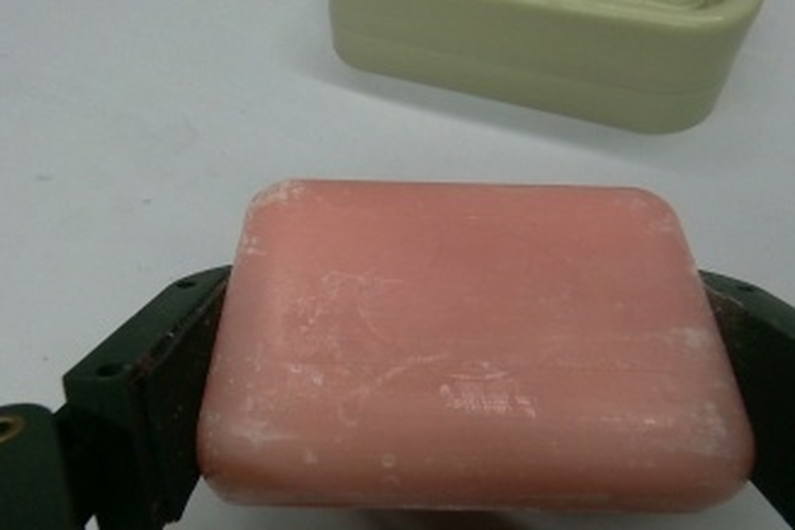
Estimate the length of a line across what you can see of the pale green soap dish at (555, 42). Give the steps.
True size ≈ 11.2 cm
Edge pixels: (344, 59), (733, 59)
Apparent size = 733 − 344 = 389 px
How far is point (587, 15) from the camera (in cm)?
13.1
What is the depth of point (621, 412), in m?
0.068
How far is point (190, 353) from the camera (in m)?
0.075
